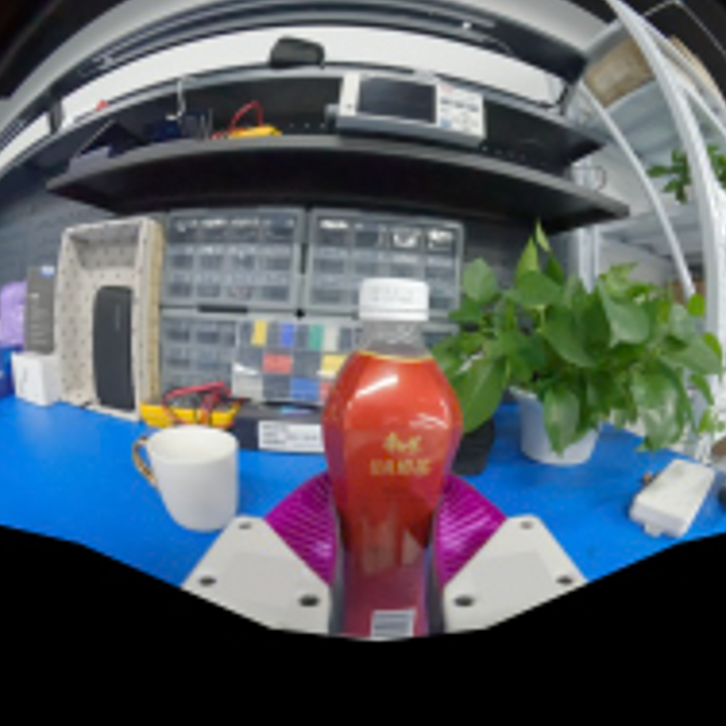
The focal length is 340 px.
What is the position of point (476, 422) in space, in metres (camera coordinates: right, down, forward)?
(0.119, 0.065, 0.338)

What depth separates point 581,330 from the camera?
0.284m

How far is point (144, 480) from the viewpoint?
12.65 inches

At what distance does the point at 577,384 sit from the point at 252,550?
14.44 inches

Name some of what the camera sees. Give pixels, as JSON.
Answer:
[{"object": "blue table", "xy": [63, 496]}]

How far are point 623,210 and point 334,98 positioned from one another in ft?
2.047

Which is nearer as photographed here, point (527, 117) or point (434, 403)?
point (434, 403)

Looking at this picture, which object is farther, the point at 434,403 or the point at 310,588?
the point at 434,403

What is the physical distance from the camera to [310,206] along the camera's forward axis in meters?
0.690

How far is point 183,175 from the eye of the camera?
48.1 centimetres

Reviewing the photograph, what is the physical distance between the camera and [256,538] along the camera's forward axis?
86 mm

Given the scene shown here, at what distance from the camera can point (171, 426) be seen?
490 millimetres

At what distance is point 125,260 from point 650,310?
2.666ft

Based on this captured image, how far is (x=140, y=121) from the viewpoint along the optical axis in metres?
0.497

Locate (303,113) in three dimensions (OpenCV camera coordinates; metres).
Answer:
(-0.145, -0.555, 0.598)

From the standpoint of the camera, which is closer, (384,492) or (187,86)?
(384,492)

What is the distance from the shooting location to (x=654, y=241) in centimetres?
65.5

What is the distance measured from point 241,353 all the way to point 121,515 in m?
0.333
